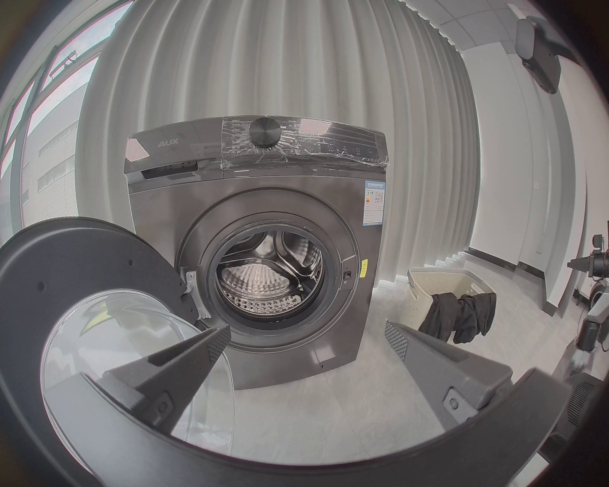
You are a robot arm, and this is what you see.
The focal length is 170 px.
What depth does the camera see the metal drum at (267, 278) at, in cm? 66.7
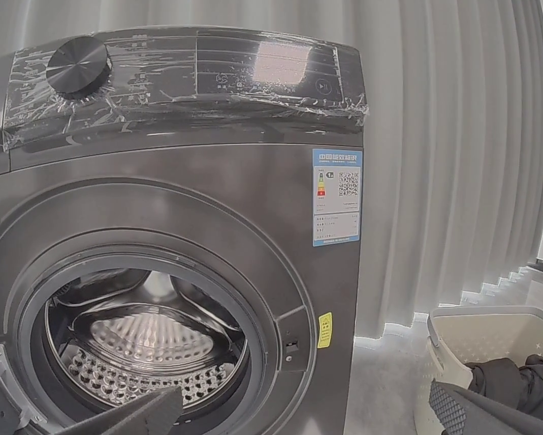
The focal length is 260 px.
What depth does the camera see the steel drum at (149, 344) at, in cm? 53.2
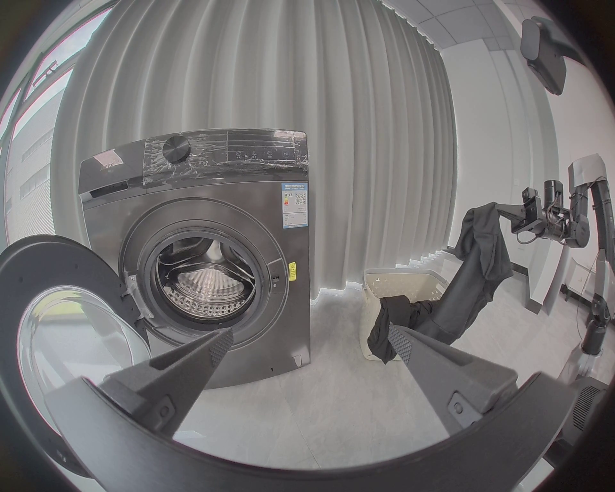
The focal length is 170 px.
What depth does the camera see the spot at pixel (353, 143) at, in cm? 84.1
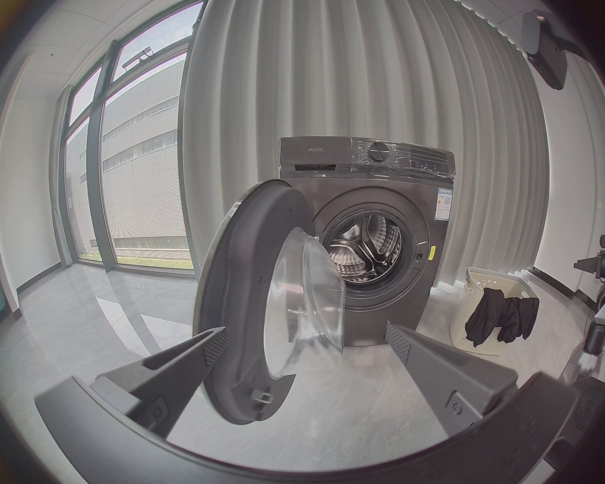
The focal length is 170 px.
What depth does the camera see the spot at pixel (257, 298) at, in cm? 16.8
